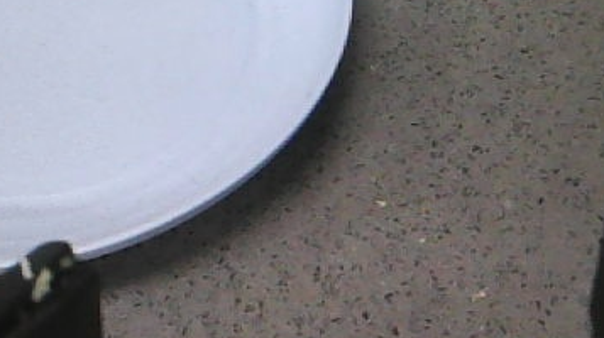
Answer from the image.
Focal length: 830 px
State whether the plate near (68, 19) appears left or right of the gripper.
left
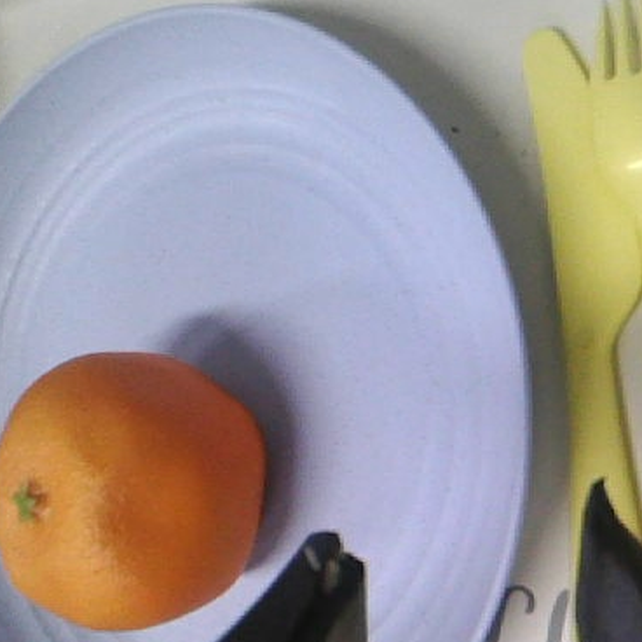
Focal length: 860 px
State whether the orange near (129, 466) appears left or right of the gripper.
left
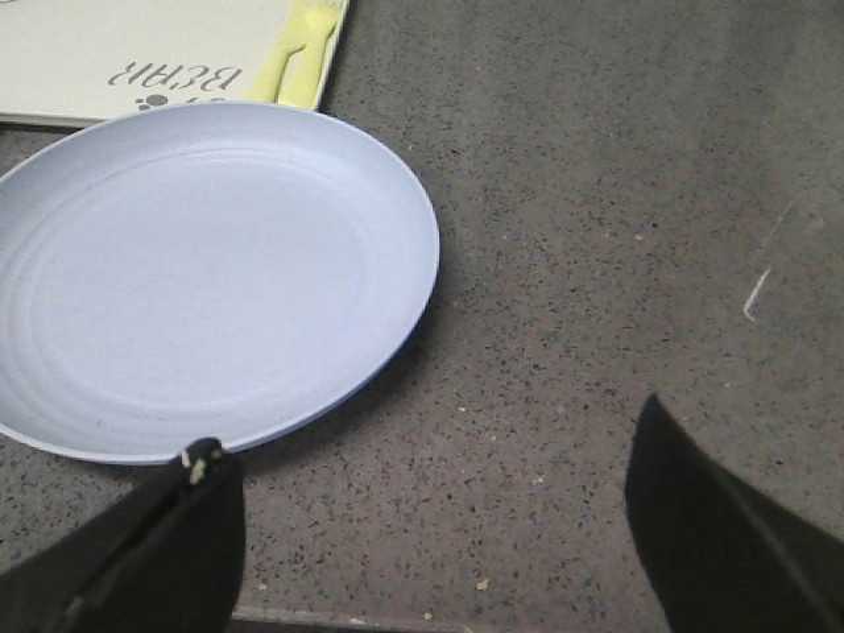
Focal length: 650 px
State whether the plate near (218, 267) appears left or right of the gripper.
left
